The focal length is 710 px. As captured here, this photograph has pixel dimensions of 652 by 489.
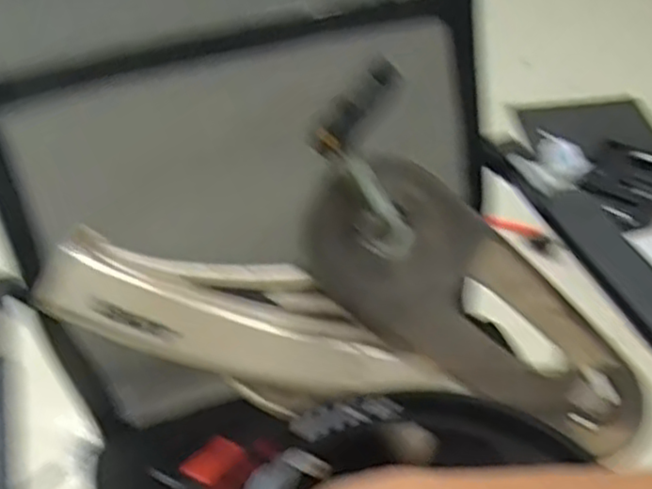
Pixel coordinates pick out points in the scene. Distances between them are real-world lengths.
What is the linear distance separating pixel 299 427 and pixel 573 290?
10.50 inches

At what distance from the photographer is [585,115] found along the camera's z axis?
1675 millimetres

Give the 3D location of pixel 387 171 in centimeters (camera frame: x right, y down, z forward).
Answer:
(5.3, -6.3, 61.3)

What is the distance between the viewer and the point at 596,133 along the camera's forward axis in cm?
165.4

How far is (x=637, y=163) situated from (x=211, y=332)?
1329mm

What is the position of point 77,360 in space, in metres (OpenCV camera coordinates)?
(-0.238, 0.111, 0.686)

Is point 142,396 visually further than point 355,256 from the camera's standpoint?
Yes

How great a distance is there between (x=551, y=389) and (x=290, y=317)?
0.23 m

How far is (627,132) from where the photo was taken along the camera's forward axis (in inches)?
64.81

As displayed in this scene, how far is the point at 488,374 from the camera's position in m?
0.59

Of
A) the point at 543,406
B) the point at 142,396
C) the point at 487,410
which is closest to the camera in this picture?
the point at 487,410

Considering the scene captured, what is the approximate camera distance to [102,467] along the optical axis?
2.418 feet

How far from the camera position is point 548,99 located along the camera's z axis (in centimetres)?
203.5

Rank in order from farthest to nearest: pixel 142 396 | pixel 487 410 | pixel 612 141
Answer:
pixel 612 141 → pixel 142 396 → pixel 487 410

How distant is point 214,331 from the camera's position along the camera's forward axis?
0.60 m

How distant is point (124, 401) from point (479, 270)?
38.4 cm

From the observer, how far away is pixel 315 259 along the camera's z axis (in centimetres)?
60.9

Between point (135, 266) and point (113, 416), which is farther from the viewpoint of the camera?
point (113, 416)

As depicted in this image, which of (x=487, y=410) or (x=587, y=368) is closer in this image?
(x=487, y=410)

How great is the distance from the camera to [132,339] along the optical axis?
0.59 metres

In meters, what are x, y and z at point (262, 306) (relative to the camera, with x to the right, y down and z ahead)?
(-0.054, 0.053, 0.606)

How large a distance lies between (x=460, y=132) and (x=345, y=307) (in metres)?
0.21

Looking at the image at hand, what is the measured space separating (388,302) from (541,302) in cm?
13.6
